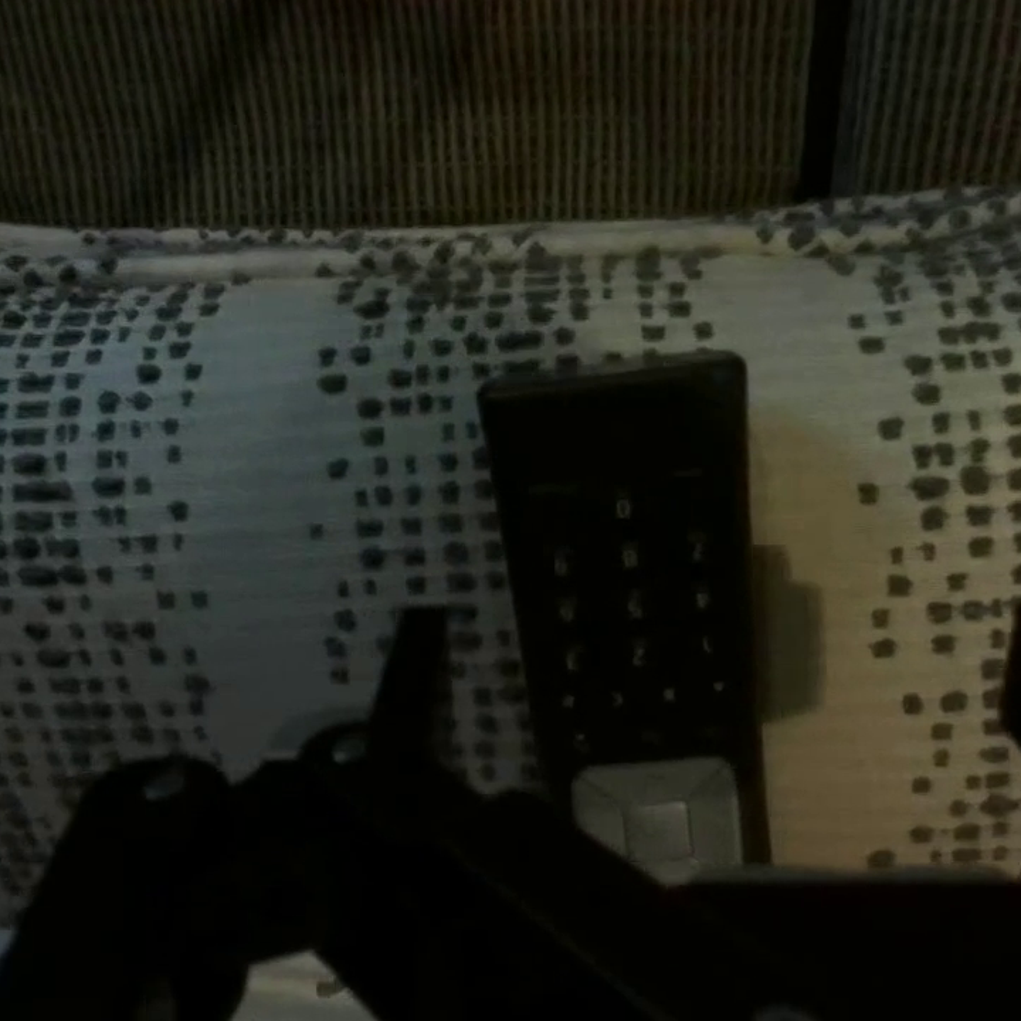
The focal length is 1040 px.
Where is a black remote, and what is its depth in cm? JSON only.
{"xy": [626, 610], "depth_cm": 19.4}
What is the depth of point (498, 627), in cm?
23.0
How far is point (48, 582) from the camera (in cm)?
25.0
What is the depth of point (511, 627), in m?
0.229
